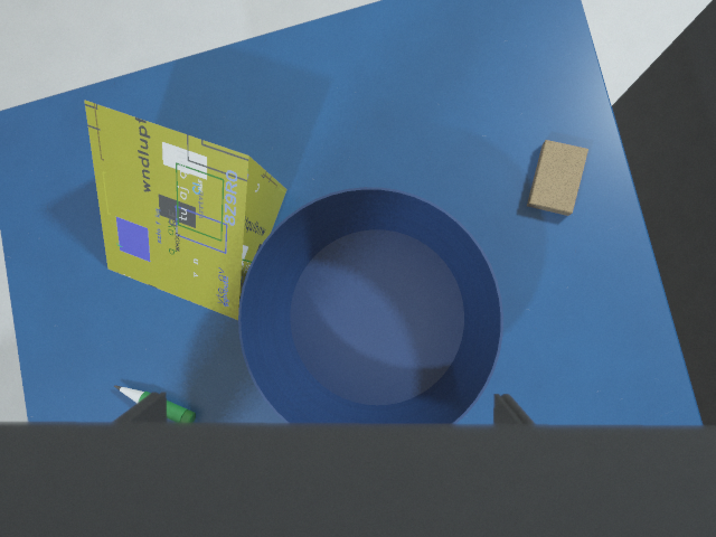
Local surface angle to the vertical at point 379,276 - 90 degrees
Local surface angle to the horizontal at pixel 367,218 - 72 degrees
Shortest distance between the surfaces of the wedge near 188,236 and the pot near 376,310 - 0.028 m
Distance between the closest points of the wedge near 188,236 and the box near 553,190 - 0.227 m
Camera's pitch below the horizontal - 82 degrees
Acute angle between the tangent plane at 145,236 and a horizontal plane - 38 degrees
